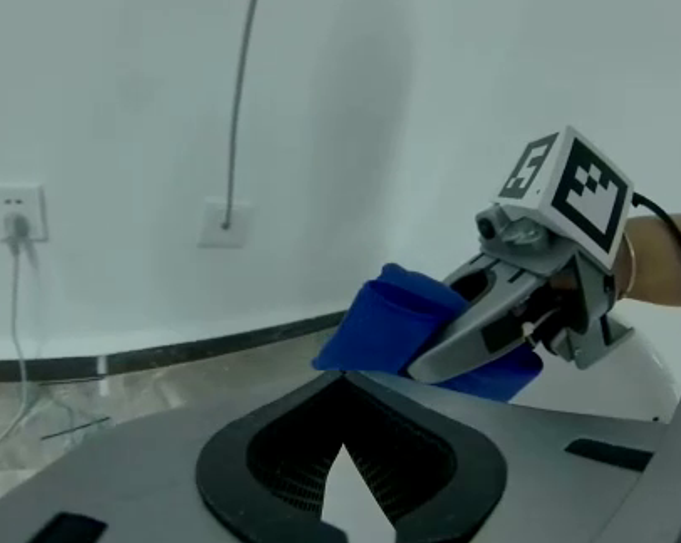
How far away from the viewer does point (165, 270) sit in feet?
1.368

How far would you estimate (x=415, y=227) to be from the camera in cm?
82.7

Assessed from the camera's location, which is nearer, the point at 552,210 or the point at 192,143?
the point at 552,210

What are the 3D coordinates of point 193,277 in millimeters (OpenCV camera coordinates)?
(-293, 16, 466)

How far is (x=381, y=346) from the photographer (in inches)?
6.11

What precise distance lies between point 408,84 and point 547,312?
51.1cm

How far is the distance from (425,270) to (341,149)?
1.644ft

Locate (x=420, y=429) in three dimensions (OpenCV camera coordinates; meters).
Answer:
(0.024, 0.048, 0.069)

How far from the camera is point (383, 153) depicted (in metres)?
0.538

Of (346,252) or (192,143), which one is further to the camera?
(346,252)

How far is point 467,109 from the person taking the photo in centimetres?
59.6

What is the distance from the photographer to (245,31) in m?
0.239

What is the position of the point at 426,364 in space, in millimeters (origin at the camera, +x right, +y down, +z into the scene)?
(54, 59, 152)

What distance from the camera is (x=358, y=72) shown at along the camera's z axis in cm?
36.8

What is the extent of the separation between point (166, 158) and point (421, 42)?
1.702ft

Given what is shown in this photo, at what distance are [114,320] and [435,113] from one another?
0.862 m

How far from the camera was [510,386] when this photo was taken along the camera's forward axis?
0.520 feet

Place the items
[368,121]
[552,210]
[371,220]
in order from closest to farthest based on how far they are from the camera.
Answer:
[552,210] < [368,121] < [371,220]

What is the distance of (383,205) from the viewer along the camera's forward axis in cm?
66.7

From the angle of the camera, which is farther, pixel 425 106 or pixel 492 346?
pixel 425 106

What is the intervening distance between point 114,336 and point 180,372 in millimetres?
191

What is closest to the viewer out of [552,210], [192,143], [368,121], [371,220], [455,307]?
[552,210]

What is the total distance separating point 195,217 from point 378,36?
0.452 metres
